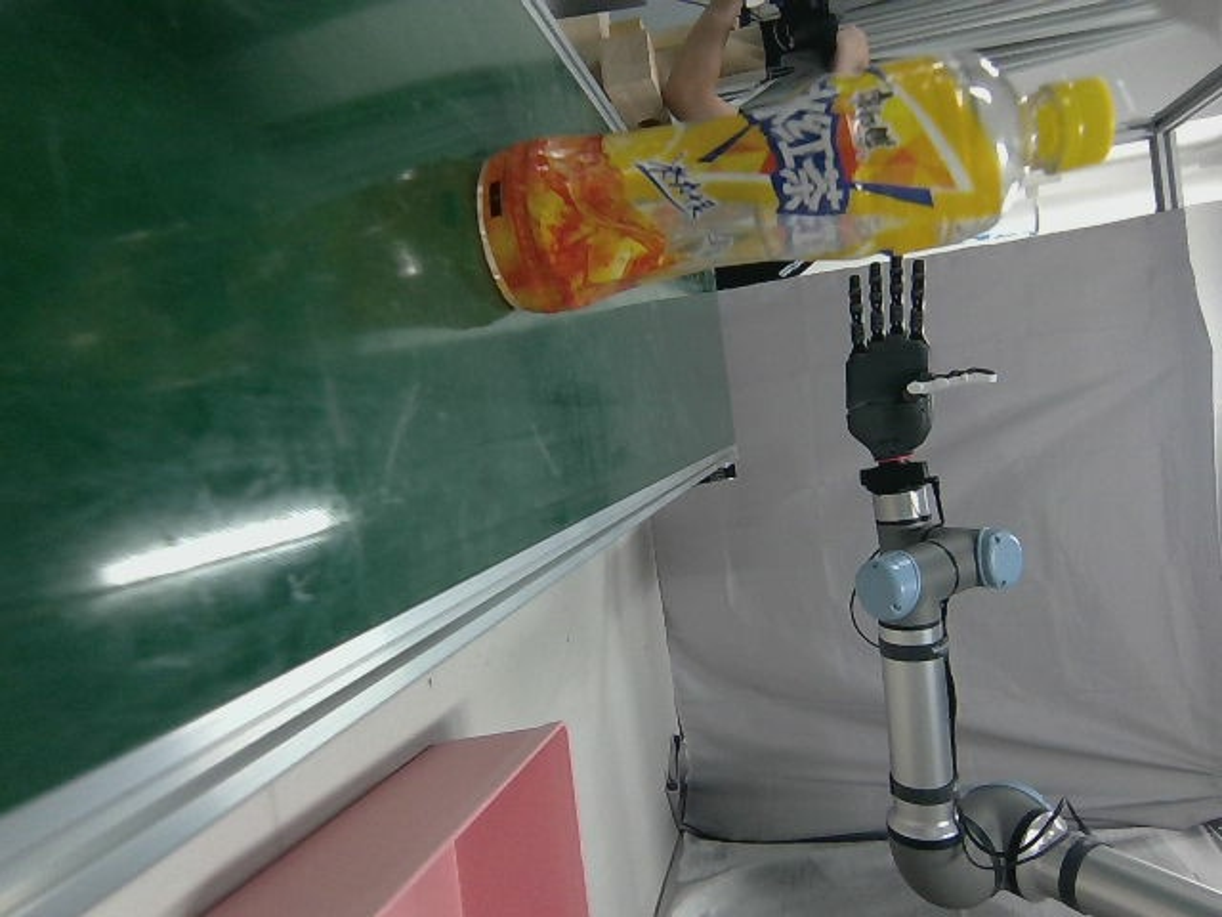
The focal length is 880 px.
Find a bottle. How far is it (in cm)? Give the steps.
Pixel: (764, 193)
Edges: (785, 106), (813, 260)
Apparent size = √((813 − 785)² + (260 − 106)²) = 157 px
Real size ≈ 5.7 cm
Distance = focal length × real size ÷ apparent size = 880 × 5.7 ÷ 157 = 31.9 cm
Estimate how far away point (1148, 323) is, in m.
1.395
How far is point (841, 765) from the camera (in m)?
1.569
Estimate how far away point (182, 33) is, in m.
0.169
